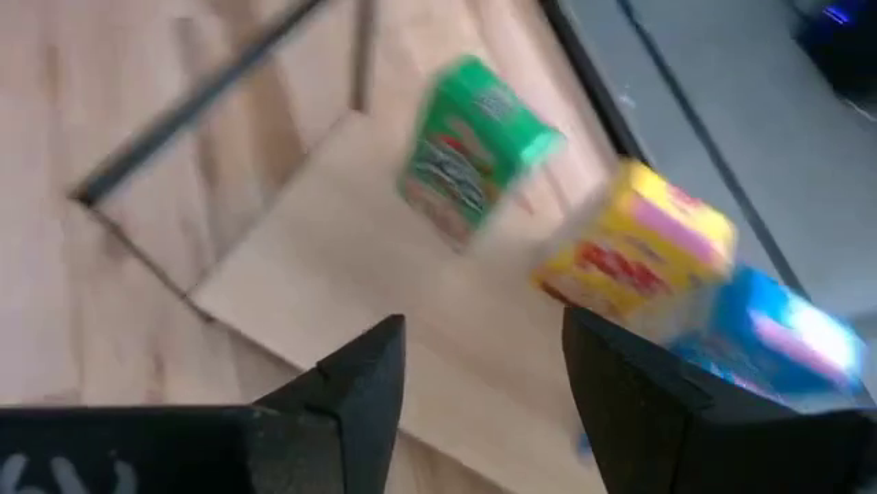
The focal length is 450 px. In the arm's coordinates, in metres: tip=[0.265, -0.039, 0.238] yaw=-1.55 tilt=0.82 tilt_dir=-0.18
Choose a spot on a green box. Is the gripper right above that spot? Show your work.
Green box: at (470, 148)
Going straight down, the gripper lands at: (392, 411)
Error right in the image ≈ 0.025 m
Error up in the image ≈ 0.134 m
Image right, in the arm's axes = (cos(yaw), sin(yaw)) = (cos(-1.55), sin(-1.55)) = (0.021, -1.000)
Image up, in the arm's axes = (-sin(yaw), cos(yaw)) = (1.000, 0.021)
Move = error right × image right + error up × image up = 0.025 × (0.021, -1.000) + 0.134 × (1.000, 0.021) = (0.135, -0.022) m
New position = tip + move = (0.265, -0.039) + (0.135, -0.022) = (0.400, -0.061) m
Length of the move = √(0.135² + (-0.022)²) = 0.137 m
Lined up (within 0.02 m)? 0.137 ≥ 0.02, so no
